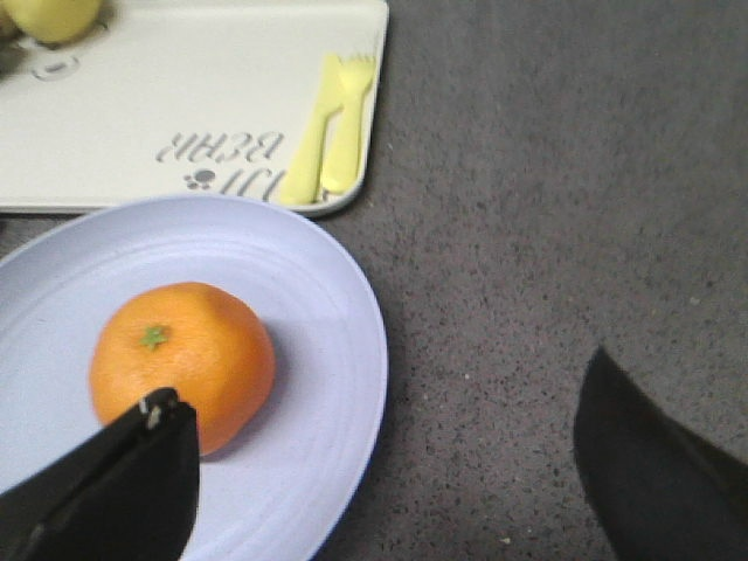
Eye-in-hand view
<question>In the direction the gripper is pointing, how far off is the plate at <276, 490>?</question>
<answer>Around 98 mm</answer>
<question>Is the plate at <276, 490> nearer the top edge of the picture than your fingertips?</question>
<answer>No</answer>
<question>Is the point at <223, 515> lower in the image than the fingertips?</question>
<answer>Yes</answer>
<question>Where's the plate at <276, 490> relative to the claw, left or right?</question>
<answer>Left</answer>
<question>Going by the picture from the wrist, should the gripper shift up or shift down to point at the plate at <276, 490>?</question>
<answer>Down</answer>
